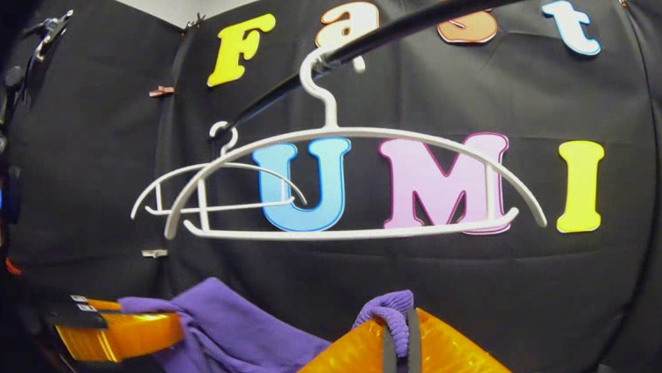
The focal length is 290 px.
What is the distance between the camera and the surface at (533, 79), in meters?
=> 0.596 m
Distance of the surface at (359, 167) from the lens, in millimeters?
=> 770 mm
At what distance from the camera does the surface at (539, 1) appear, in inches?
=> 22.0 in
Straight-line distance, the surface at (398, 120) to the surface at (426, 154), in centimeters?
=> 13.3 cm
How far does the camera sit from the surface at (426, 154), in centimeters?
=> 69.7 cm
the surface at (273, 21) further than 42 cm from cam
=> yes
